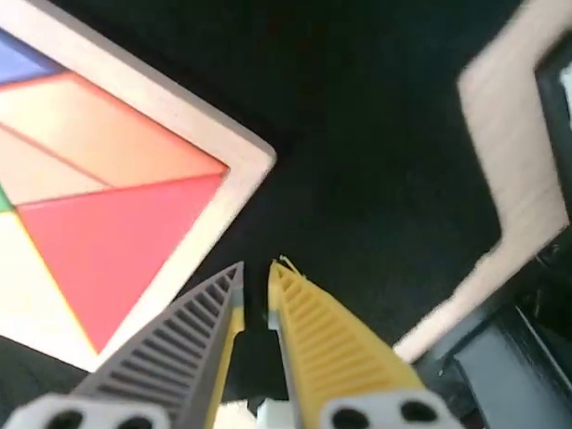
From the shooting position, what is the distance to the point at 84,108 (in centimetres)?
11.6

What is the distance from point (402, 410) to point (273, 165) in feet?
0.257

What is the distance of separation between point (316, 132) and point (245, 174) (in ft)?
0.081

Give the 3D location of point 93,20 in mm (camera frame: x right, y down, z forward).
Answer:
(-50, -50, 108)

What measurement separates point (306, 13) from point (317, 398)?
90mm

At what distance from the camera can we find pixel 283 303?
0.110m

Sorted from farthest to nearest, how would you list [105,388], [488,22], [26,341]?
[26,341], [488,22], [105,388]

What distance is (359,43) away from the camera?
0.112m

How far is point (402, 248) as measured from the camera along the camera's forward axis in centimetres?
14.8

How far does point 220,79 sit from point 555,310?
0.479ft

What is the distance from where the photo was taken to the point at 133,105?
117mm

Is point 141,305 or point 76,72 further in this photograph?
point 141,305

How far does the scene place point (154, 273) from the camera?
147 mm

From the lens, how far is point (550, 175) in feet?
0.438

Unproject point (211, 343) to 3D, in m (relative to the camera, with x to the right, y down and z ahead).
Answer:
(-0.016, 0.029, 0.094)

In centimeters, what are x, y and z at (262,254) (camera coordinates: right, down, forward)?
(-0.8, 1.4, 14.9)

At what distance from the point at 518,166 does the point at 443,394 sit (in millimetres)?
109

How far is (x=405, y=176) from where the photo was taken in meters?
0.132

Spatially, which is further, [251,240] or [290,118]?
[251,240]

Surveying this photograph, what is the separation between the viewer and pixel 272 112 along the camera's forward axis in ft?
0.398

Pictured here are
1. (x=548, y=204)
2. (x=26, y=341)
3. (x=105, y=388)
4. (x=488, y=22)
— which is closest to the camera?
(x=105, y=388)

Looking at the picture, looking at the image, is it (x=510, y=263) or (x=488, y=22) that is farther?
(x=510, y=263)

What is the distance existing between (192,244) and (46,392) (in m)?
0.117
